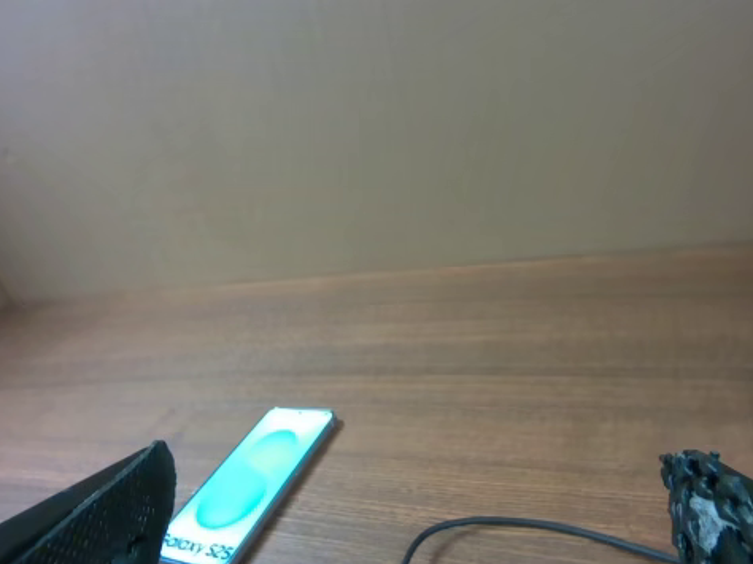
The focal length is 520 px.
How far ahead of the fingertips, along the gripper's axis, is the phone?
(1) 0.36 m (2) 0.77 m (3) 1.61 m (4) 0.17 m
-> (4) 0.17 m
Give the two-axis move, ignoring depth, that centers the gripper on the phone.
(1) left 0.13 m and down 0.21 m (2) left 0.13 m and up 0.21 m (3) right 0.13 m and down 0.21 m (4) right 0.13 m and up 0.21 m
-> (1) left 0.13 m and down 0.21 m
